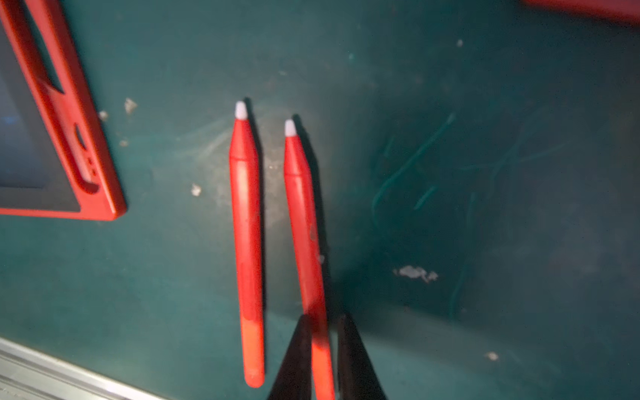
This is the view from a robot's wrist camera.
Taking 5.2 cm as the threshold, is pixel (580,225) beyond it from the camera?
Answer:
Yes.
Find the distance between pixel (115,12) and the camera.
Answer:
About 6.9 cm.
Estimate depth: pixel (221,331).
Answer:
About 11.6 cm.
